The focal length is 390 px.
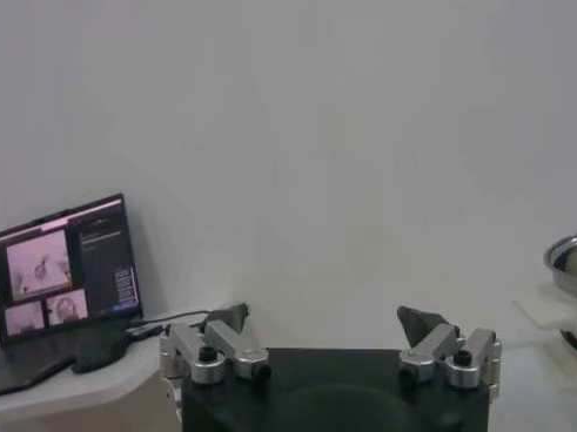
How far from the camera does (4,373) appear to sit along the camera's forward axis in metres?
0.63

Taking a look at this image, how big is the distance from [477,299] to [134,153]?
2.414ft

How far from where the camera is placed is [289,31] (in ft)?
2.40

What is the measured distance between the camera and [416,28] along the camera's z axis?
2.187 ft

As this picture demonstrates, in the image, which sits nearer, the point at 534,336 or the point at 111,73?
the point at 534,336

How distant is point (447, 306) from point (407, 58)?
0.45m

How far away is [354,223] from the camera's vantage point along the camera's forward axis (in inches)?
27.98

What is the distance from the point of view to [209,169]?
787mm

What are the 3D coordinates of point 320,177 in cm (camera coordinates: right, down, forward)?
(6.0, -7.1, 72.5)

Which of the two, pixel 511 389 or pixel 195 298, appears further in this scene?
pixel 195 298

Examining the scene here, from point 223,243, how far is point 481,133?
51.9 cm

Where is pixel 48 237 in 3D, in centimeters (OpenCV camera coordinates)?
(-52.4, 4.8, 86.9)

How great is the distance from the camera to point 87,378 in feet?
1.67

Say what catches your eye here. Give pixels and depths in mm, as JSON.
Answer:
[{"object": "laptop", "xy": [61, 276], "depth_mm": 853}]

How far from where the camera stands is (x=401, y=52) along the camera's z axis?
2.218ft

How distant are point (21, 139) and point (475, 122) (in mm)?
975

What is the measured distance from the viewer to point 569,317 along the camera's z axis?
0.31 meters

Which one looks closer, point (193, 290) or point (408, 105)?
point (408, 105)
